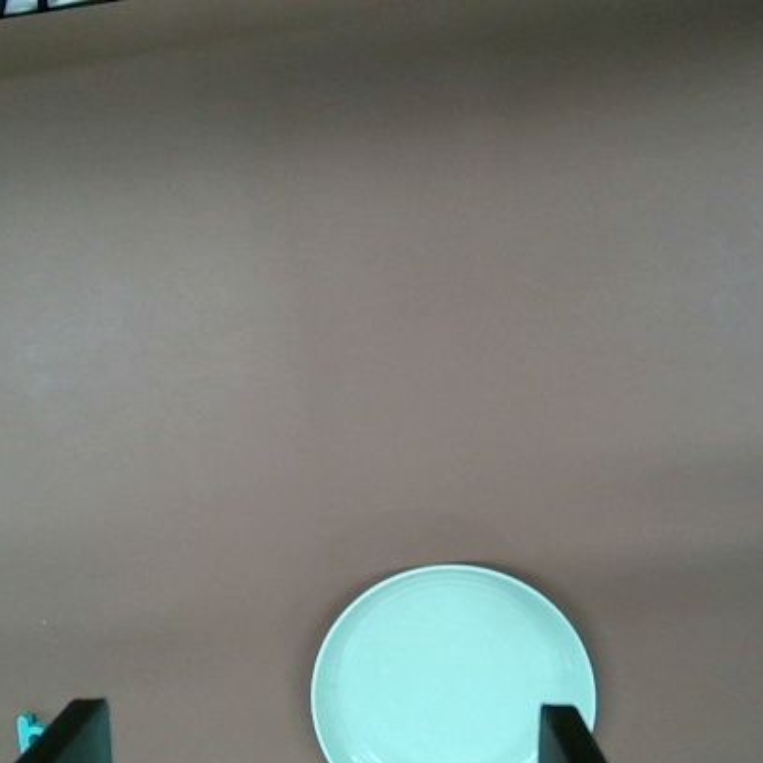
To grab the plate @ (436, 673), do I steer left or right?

right

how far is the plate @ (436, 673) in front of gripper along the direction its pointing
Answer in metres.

0.349

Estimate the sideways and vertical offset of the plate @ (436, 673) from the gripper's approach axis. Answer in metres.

0.055 right, 0.140 down

